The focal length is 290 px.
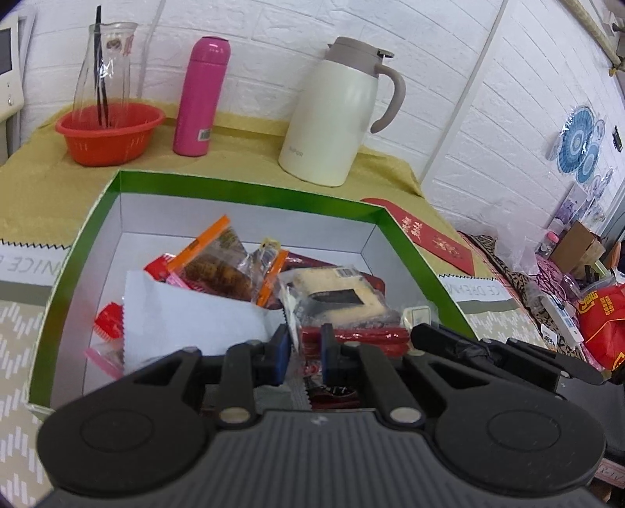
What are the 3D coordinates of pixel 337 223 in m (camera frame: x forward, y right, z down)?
(0.315, 0.016, -0.040)

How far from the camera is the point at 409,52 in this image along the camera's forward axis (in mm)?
471

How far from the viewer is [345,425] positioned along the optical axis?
0.056 meters

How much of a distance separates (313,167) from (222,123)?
0.194m

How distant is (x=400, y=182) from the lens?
64.0 cm

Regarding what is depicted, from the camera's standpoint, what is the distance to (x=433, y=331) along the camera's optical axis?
0.178 metres

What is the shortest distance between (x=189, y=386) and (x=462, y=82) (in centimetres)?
75.3

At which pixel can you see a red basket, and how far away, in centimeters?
(109, 133), 27.1 centimeters

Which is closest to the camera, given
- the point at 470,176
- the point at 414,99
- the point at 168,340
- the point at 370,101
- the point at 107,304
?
the point at 168,340

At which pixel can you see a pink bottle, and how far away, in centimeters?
(199, 98), 36.8 centimeters

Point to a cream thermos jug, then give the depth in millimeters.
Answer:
[336, 117], 427 millimeters

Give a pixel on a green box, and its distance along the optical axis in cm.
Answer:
(250, 192), 26.0 cm

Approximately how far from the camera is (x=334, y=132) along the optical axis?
1.446 ft

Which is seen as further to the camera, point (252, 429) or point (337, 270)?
point (337, 270)

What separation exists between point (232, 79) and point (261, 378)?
518mm

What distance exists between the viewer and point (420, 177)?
0.699 m

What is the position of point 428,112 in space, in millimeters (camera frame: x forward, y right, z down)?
(580, 245, -342)

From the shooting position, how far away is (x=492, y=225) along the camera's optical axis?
3.012 ft

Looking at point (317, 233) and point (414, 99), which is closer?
point (317, 233)

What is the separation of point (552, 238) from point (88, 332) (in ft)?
5.298

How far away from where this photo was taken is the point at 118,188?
0.205m
